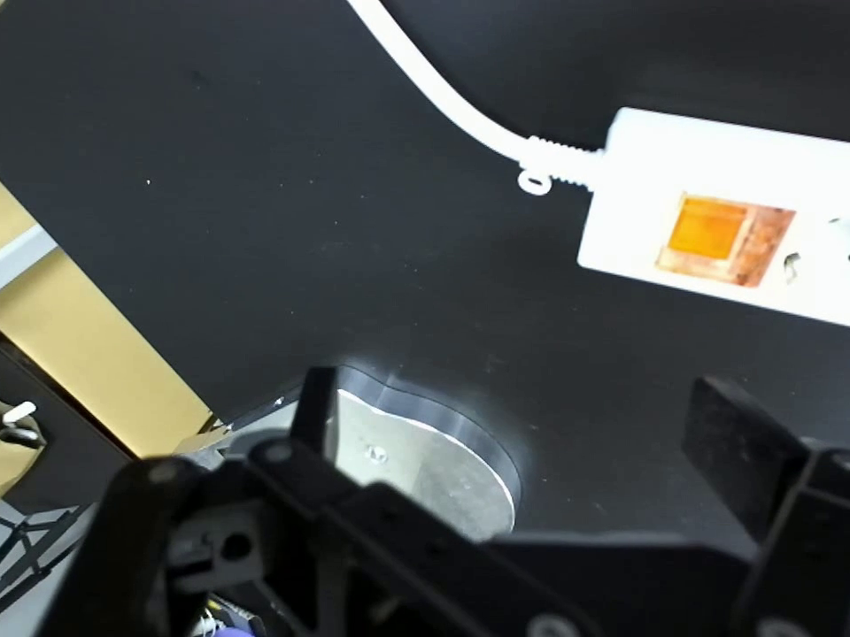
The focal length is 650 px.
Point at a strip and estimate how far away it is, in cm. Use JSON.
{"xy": [799, 176], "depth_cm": 20.8}
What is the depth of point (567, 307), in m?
0.309
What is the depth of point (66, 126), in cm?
35.0
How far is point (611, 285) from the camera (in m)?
0.293
